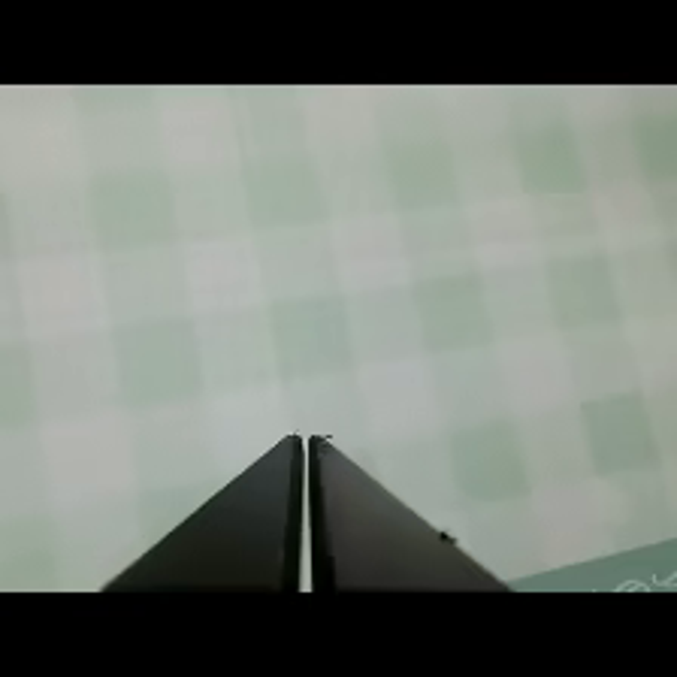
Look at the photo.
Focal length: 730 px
Input: Check if the spot at (140, 482) is closer to camera than the spot at (639, 370). Reply YES or NO.
Output: YES
Input: Depth of the spot at (25, 104) from the viewer in millimeters? Roughly is fine.
Output: 362 mm
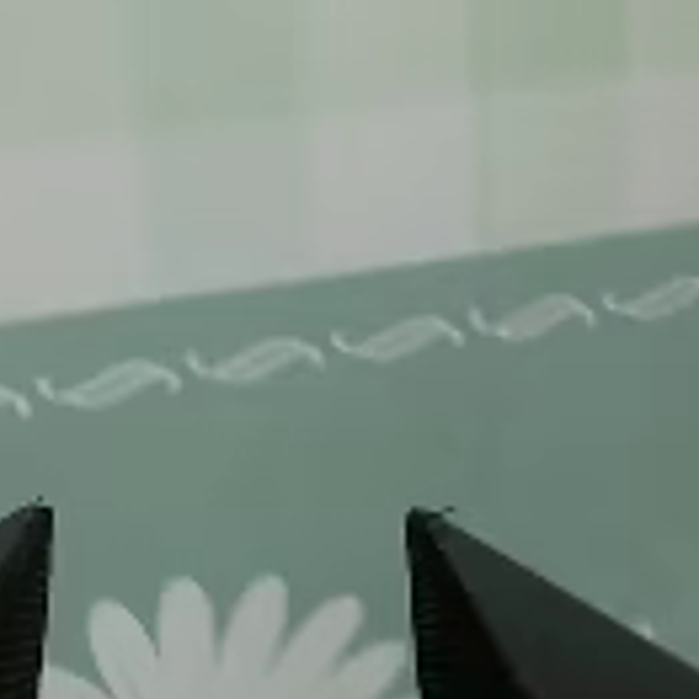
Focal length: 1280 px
Input: Check if the spot at (146, 45) is closer to camera than the spot at (600, 381). Reply YES or NO.
Output: YES
Input: Depth of the spot at (72, 509) from the viewer in millimeters? Roughly is fine.
Output: 293 mm
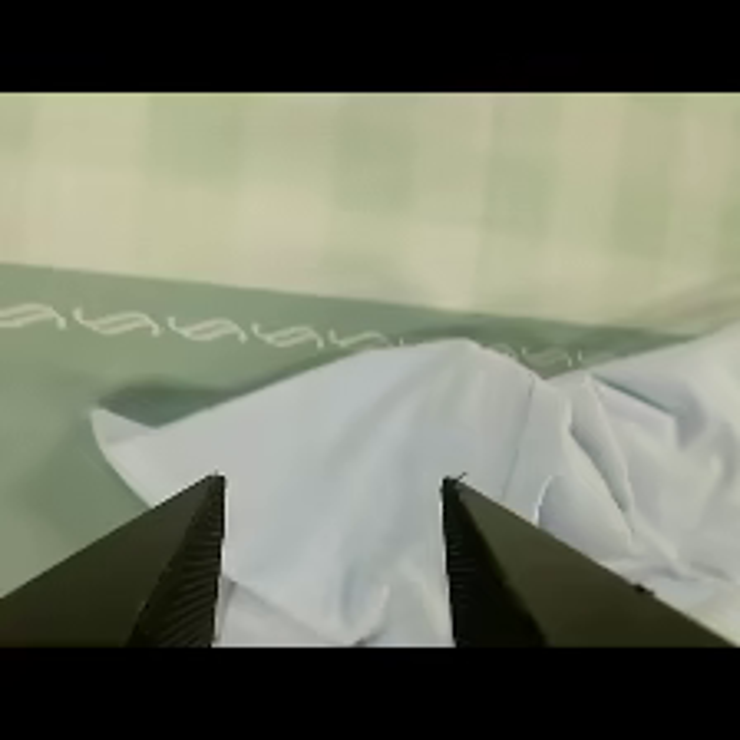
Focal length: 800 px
Input: Depth of the spot at (272, 196) from the viewer in millimeters? Roughly is fine.
Output: 320 mm
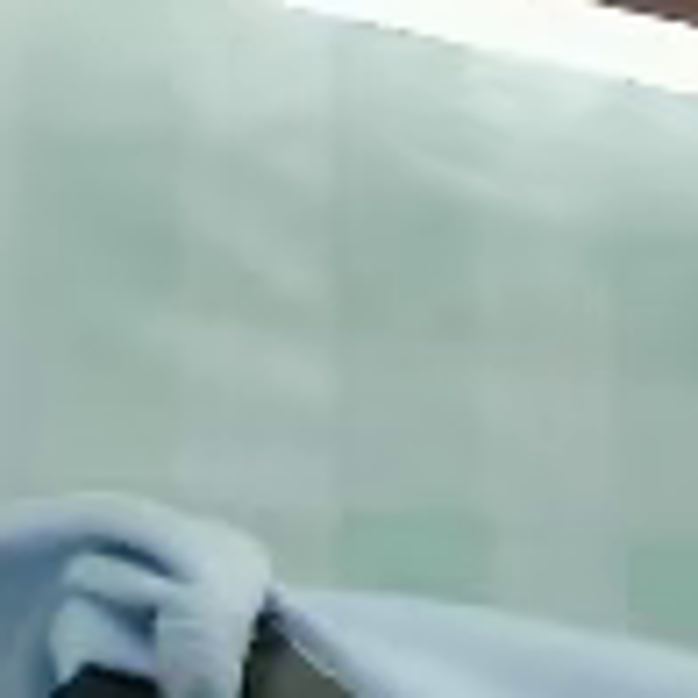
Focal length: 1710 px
Input: Depth of the spot at (146, 160) from the viewer in millimeters? Roughly is fine.
Output: 386 mm
